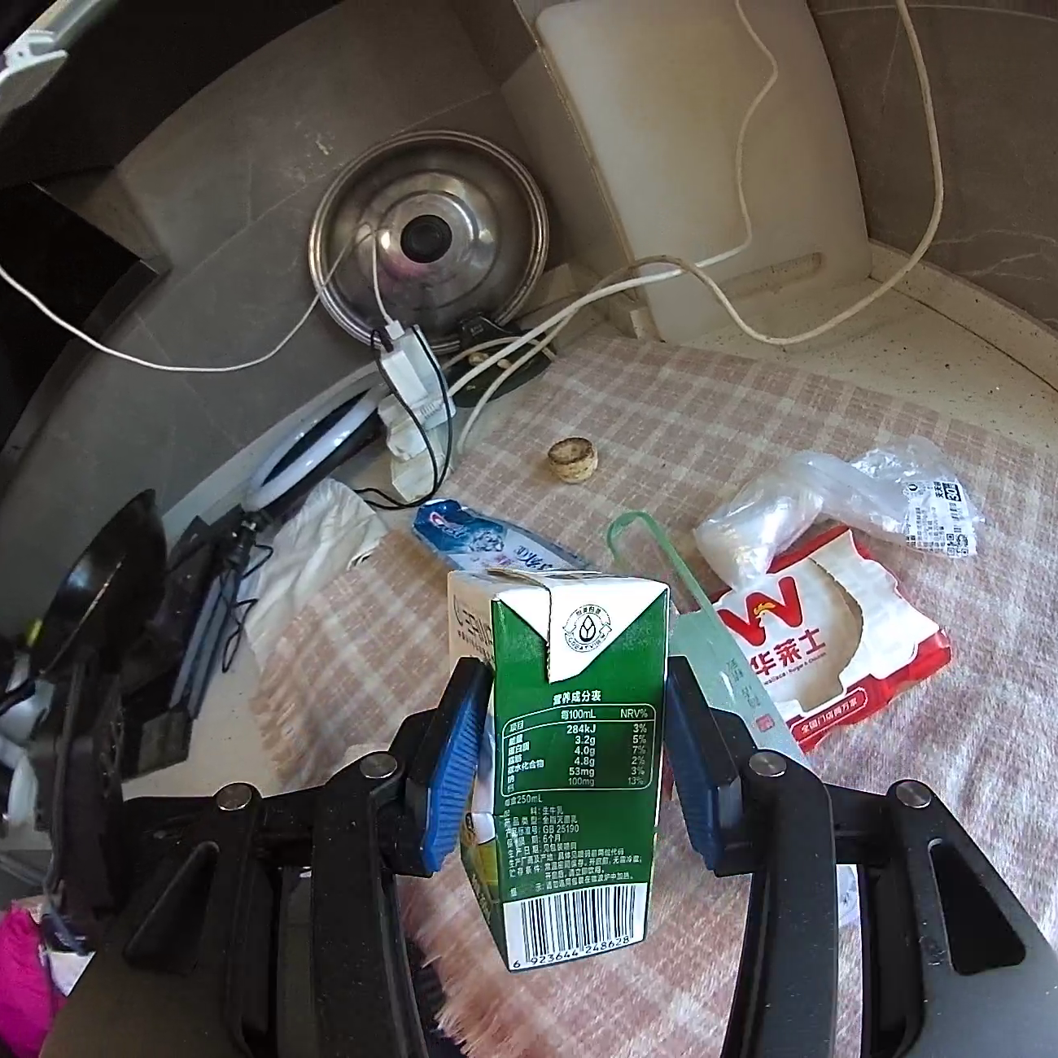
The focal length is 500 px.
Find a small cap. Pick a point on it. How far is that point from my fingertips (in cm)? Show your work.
Where the fingertips would meet: pixel (578, 679), depth ~ 12.9 cm
Small cap: pixel (573, 461), depth ~ 35.2 cm
Forward = object depth - fingertip depth = 35.2 - 12.9 = 22.3 cm
Right of the fingertips ~ -0.2 cm
Down from the fingertips ~ -9.3 cm
Straight-line distance = sqrt(forward**2 + right**2 + down**2) = sqrt(22.3**2 + (-0.2)**2 + (-9.3)**2) = 24.2 cm
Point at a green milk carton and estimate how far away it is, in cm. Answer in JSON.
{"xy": [575, 749], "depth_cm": 10.4}
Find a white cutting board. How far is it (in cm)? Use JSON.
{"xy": [706, 163], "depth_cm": 33.5}
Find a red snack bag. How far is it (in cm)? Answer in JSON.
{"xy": [828, 644], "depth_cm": 19.6}
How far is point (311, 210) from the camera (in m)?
0.461
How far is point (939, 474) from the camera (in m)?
0.226
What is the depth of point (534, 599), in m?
0.098
